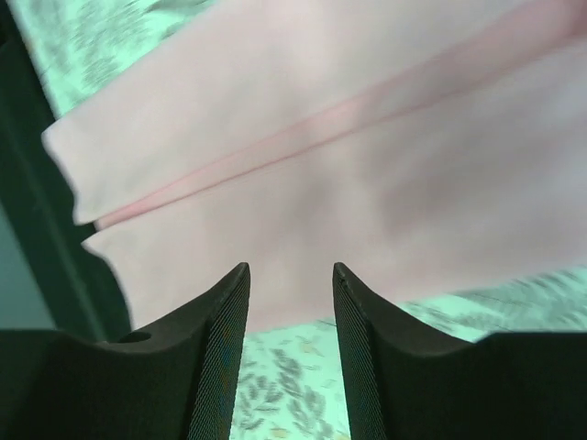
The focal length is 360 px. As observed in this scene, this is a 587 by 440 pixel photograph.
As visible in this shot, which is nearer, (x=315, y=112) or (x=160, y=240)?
(x=315, y=112)

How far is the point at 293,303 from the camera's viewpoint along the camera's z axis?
11.02 inches

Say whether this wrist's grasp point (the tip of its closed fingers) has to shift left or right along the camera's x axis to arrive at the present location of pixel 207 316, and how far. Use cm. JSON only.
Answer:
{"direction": "left", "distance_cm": 2.0}

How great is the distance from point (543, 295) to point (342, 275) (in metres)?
0.158

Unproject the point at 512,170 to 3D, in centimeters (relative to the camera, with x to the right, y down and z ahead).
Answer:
(12.3, -3.0, 20.1)

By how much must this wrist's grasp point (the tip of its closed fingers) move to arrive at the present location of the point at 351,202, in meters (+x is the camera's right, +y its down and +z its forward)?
(0.040, -0.034, 0.092)

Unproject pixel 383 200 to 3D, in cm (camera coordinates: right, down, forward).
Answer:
(5.8, -1.5, 23.3)

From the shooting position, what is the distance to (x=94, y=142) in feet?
1.026

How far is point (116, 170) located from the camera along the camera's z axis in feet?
1.022

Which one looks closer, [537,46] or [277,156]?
[537,46]

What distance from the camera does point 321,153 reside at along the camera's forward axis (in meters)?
0.240

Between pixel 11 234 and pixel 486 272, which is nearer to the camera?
pixel 486 272

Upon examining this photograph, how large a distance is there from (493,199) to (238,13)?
0.200m

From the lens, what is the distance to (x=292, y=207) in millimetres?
259

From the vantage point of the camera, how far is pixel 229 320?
100 millimetres

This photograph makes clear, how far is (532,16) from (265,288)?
23.6 centimetres

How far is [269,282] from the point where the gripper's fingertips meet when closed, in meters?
0.138

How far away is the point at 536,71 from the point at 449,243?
0.104m

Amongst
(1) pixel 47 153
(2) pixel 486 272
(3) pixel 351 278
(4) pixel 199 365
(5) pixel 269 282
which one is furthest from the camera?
(1) pixel 47 153

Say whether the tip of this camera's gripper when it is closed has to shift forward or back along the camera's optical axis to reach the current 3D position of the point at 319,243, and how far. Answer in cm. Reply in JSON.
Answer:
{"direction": "forward", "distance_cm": 10.9}

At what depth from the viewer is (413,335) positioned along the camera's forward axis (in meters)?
0.076

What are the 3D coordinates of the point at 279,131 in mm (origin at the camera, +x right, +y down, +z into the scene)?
(-10, -63, 247)

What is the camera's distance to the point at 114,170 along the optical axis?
1.026ft

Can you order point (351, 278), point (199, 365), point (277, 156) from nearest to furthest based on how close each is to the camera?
point (199, 365)
point (351, 278)
point (277, 156)

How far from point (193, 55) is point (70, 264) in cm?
25.5

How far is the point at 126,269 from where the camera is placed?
0.340m

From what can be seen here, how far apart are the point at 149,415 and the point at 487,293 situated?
222mm
